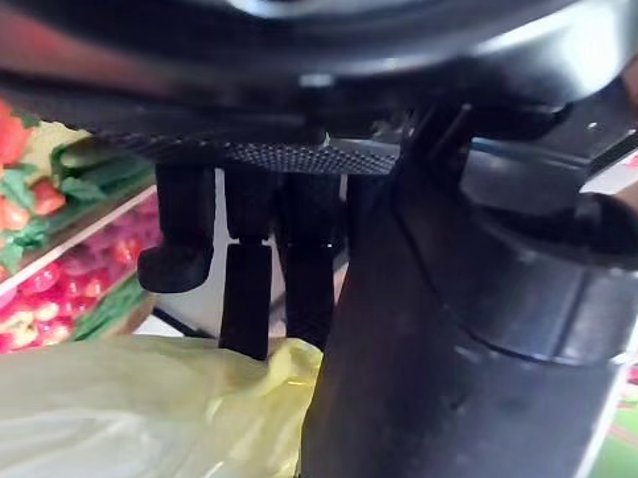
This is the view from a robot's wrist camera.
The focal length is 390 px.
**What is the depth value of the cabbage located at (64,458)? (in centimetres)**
7.6 centimetres

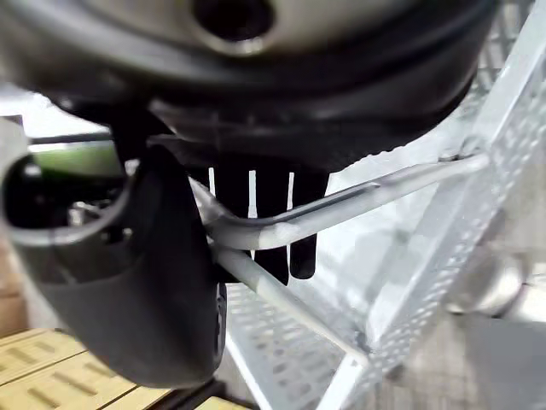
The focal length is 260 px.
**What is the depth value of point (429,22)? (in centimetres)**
4.3 centimetres

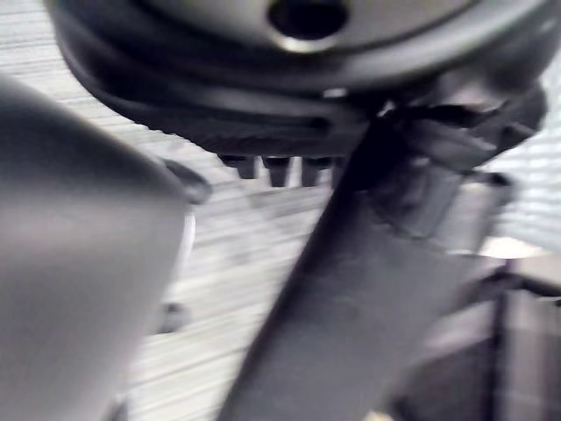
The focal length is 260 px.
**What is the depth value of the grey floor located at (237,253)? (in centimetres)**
64.3 centimetres

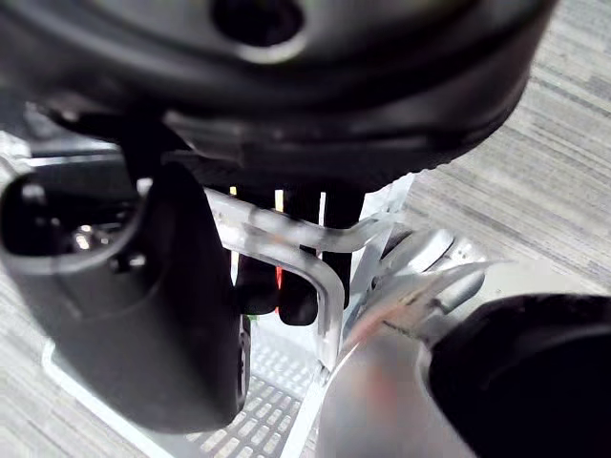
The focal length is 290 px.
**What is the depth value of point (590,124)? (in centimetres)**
53.5 centimetres

